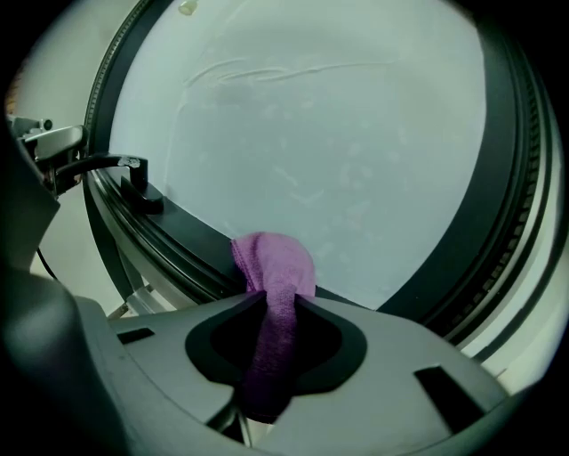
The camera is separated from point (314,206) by 5.2 inches.
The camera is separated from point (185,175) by 6.0 inches.
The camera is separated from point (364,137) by 3.9 inches.
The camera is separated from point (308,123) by 4.2 inches.
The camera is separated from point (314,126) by 4.2 inches.
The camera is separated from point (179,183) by 6.3 inches.
